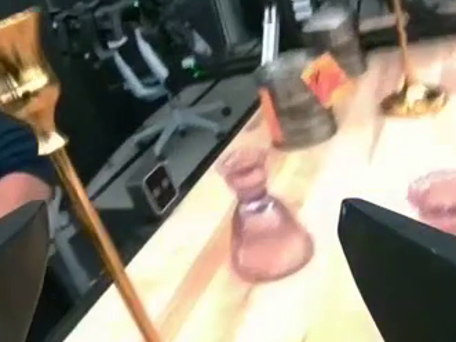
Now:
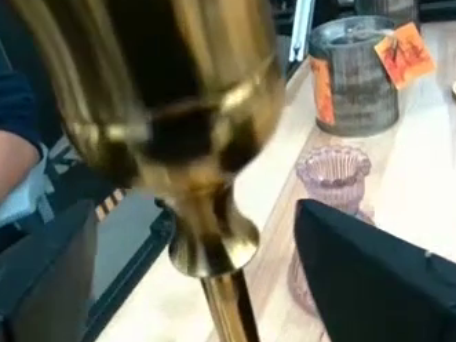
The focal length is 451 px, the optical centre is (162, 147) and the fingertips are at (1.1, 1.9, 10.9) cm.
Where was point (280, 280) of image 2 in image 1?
[225, 260]
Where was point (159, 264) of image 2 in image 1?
[133, 263]
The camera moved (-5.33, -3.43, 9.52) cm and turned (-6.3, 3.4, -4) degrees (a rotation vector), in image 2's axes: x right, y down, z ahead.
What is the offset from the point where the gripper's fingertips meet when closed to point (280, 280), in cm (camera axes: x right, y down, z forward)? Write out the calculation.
Match in image 1: (225, 260)
Lens distortion: small
Without the rotation = (225, 260) rotated by (6.3, -3.4, 4) degrees = (191, 211)
Shift in x = 191 − 280 = -89 px
Pixels from centre = 191 − 162 = 29 px
Depth = (focal length × move right − pixels from centre × move ahead) ÷ shift = (451 × (-5.33) − 29 × 9.52) ÷ (-89) = (-2403.83 − 276.08) ÷ (-89) = -2679.91 ÷ (-89) = 30.1 cm
Right of the camera = (x − centre x) × depth ÷ focal length = (280 − 162) × 30.1 ÷ 451 = 7.9 cm
Down from the camera = (y − centre y) × depth ÷ focal length = (280 − 147) × 30.1 ÷ 451 = 8.9 cm
From the fingertips = (right, down, depth) − fingertips = (7.9, 8.9, 30.1) − (1.1, 1.9, 10.9) = (6.8, 7.0, 19.2) cm
Between the fingers? no
